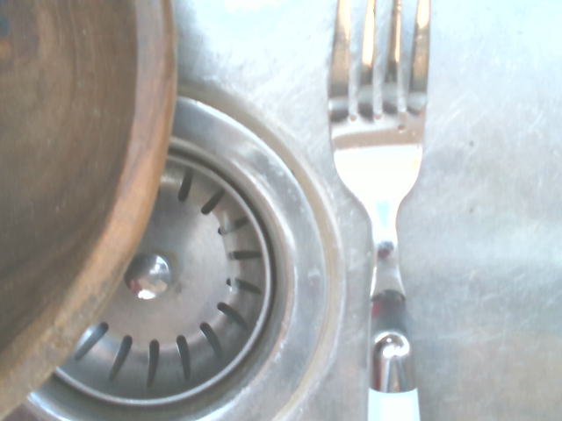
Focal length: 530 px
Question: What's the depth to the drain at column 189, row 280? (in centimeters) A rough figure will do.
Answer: 17

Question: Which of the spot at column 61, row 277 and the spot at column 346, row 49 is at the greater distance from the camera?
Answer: spot at column 346, row 49

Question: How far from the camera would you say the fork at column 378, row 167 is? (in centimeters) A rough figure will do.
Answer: 15

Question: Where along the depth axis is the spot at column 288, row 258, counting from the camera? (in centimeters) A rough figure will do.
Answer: 15

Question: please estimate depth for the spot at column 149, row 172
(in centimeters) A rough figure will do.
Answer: 9

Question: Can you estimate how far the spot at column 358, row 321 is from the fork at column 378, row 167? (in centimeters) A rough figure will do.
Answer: 4

